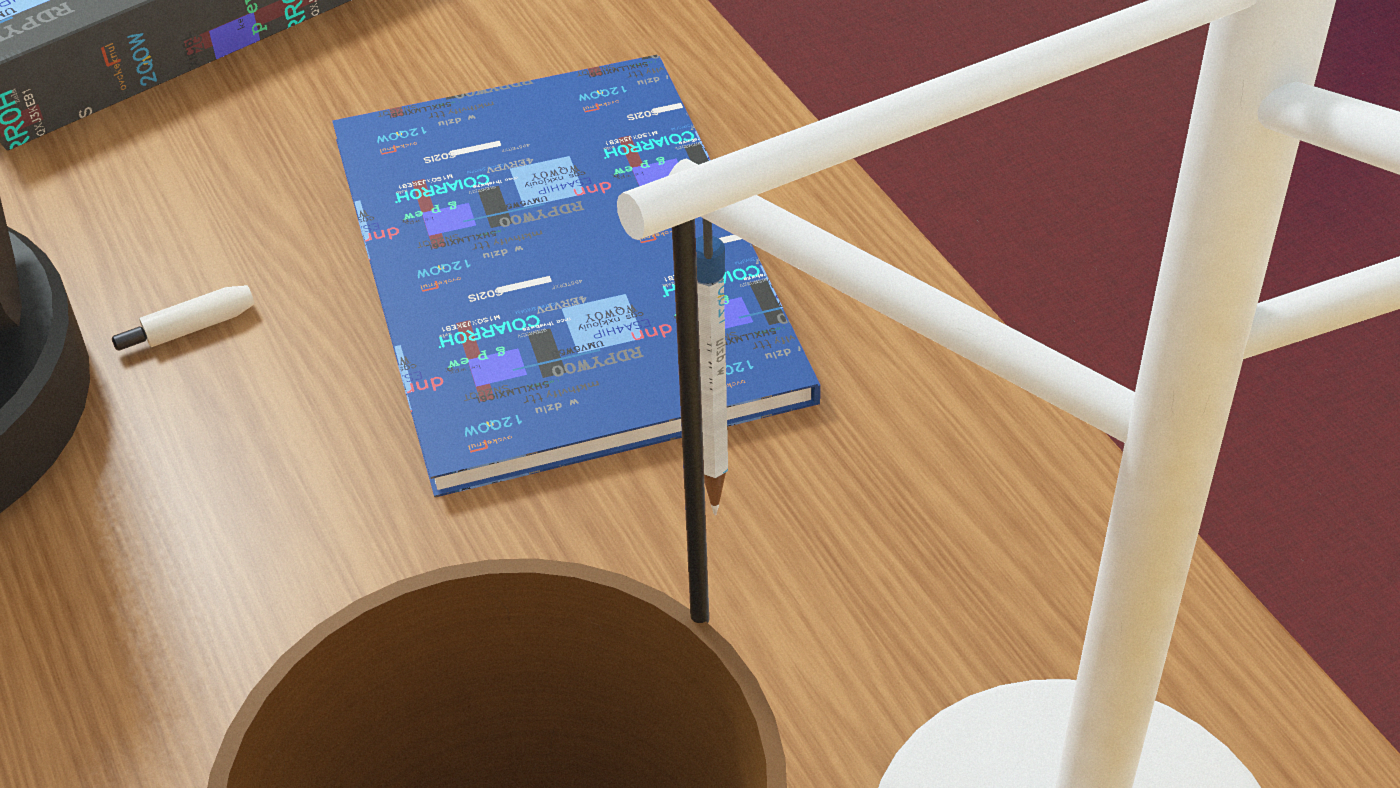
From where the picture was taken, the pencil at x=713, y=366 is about 460 mm away.
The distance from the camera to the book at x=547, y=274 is 654 mm.
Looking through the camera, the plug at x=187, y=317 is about 645 mm away.
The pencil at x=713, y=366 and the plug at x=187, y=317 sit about 257 mm from each other.
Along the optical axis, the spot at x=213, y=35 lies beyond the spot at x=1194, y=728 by 237 mm.
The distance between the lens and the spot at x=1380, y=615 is 1713 mm.
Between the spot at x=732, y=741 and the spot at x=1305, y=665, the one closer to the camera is the spot at x=732, y=741.
